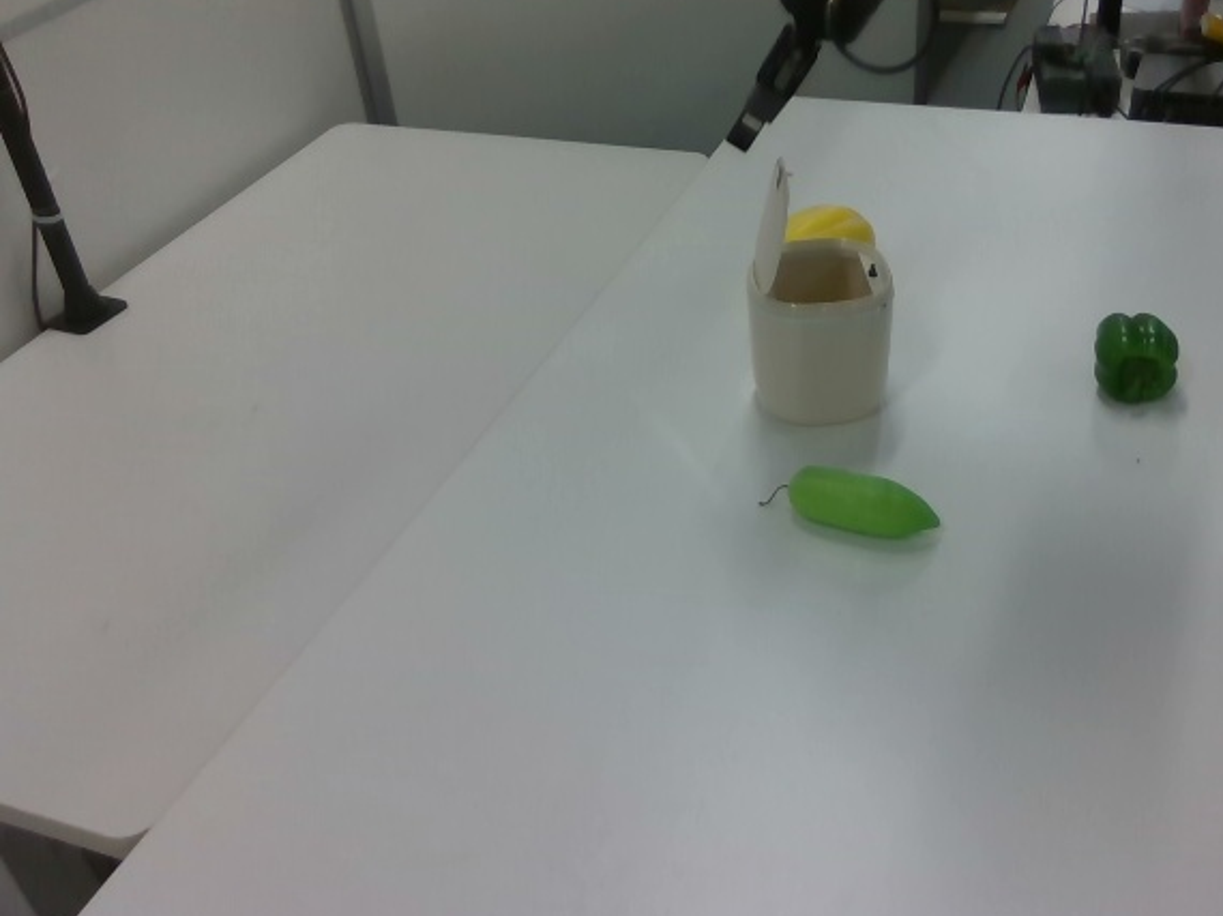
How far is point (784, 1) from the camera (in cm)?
102.4
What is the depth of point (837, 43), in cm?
103.0
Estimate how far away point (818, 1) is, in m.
1.006
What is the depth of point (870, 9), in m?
1.016
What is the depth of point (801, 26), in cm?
102.0
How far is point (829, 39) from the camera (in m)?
1.025
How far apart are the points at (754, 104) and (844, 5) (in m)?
0.111
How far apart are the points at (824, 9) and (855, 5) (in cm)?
2.3
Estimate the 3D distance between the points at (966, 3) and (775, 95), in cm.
19.3
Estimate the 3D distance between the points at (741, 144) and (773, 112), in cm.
6.6
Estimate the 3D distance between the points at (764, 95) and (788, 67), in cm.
2.9
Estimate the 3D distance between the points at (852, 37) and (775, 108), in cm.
8.1
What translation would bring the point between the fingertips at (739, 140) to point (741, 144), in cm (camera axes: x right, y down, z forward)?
0.2, 0.5, -0.6
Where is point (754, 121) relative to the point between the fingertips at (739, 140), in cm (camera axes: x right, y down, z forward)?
1.2, -1.0, -2.7
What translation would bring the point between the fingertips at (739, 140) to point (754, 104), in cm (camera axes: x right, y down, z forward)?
1.0, -1.7, -5.6
